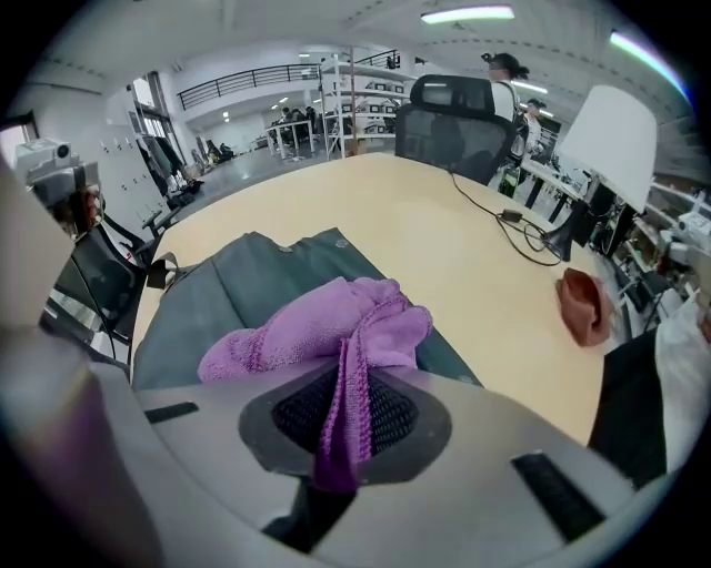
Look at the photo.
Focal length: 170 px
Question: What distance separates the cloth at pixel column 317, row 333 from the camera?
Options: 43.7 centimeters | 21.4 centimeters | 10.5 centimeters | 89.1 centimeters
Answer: 10.5 centimeters

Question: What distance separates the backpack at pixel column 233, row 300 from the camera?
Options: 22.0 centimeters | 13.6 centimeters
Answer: 13.6 centimeters

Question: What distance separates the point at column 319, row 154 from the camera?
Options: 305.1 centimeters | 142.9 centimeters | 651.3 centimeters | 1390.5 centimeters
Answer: 305.1 centimeters

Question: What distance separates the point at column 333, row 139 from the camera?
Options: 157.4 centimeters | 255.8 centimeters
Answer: 255.8 centimeters

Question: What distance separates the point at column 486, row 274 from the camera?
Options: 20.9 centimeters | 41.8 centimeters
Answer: 20.9 centimeters

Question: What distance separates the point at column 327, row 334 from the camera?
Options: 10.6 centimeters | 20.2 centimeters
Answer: 10.6 centimeters

